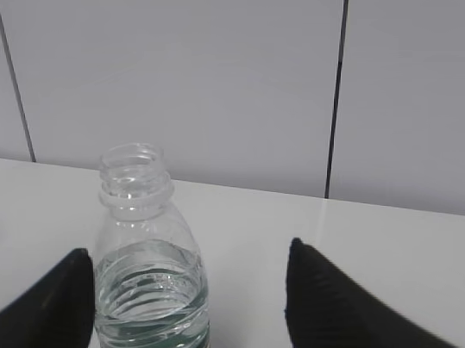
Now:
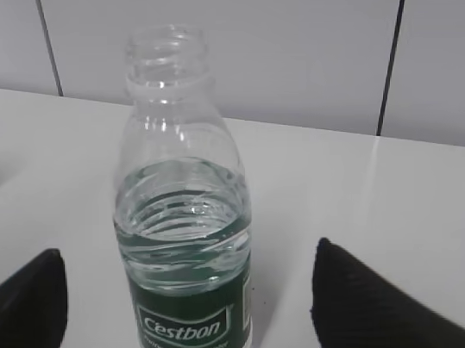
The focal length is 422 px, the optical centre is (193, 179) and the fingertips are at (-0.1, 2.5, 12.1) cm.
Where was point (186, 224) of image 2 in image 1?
[155, 300]
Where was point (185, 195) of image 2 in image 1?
[152, 273]
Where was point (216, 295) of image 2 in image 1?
out of view
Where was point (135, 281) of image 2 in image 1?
out of view
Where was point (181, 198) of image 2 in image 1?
[149, 276]
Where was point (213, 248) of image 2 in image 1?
[178, 321]
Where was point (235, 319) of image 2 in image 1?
out of view
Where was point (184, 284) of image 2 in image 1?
out of view
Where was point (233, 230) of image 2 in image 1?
[195, 305]
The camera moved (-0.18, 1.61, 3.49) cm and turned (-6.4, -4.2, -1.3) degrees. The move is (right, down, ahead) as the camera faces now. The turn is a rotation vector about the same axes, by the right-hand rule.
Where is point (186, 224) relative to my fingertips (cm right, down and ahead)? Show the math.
Same point in image 1: (155, 300)
Lens distortion: small
Without the rotation = (155, 300) rotated by (6.4, 4.2, 1.3) degrees = (184, 249)
Parallax in y = 249 - 224 = 25 px
Pixels from centre = 249 - 179 = 70 px
Depth = (focal length × move down - pixels from centre × move ahead) / parallax = (422 × 1.61 - 70 × 3.49) / 25 = (679.42 - 244.3) / 25 = 435.12 / 25 = 17.4 cm
Right of the camera = (x - centre x) × depth / focal length = (186 - 193) × 17.4 / 422 = -0.3 cm
Down from the camera = (y - centre y) × depth / focal length = (224 - 179) × 17.4 / 422 = 1.9 cm
Offset = (right, down, depth) - fingertips = (-0.3, 1.9, 17.4) - (-0.1, 2.5, 12.1) = (-0.2, -0.6, 5.3) cm
Is that point where the fingertips would close? no
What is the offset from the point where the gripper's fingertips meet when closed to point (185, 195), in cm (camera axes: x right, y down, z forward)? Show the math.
Same point in image 1: (152, 273)
Lens distortion: small
Without the rotation = (152, 273) rotated by (6.4, 4.2, 1.3) degrees = (182, 224)
Parallax in y = 224 - 195 = 29 px
Pixels from centre = 224 - 179 = 45 px
Depth = (focal length × move down - pixels from centre × move ahead) / parallax = (422 × 1.61 - 45 × 3.49) / 29 = (679.42 - 157.05) / 29 = 522.37 / 29 = 18.0 cm
Right of the camera = (x - centre x) × depth / focal length = (185 - 193) × 18.0 / 422 = -0.3 cm
Down from the camera = (y - centre y) × depth / focal length = (195 - 179) × 18.0 / 422 = 0.7 cm
Offset = (right, down, depth) - fingertips = (-0.3, 0.7, 18.0) - (-0.1, 2.5, 12.1) = (-0.2, -1.8, 5.9) cm
Is that point where the fingertips would close? no
